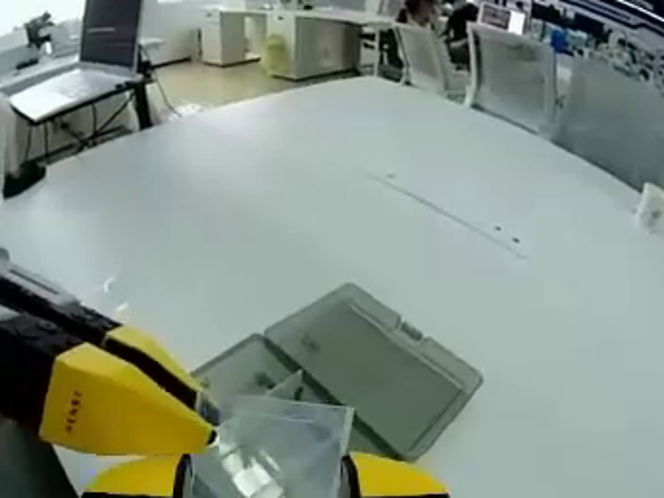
Query: Along the camera's optical axis, how much farther is pixel <524, 229> than the grey compartmented fixture tray seen at <345, 368>? Roughly is fine.
Result: around 254 mm
Query: From where this photo was taken, how far away is pixel <378, 345>? Roughly is fine.
Result: around 363 mm
Query: Could you estimate how far pixel <572, 389> is from the camera? Roughly is fine.
Result: around 355 mm
Query: Determine whether pixel <503, 172> or pixel <480, 66> is closer to the camera.
Result: pixel <503, 172>
Query: How far are pixel <572, 389> and the grey compartmented fixture tray seen at <345, 368> from each other? Roughly is fine.
Result: around 251 mm
Query: Where along the depth axis is pixel <122, 147>, counting from the camera? Roughly is fine.
Result: around 718 mm
Query: Let me know the depth of pixel <4, 141>. Roughly is fine.
Result: around 121 mm
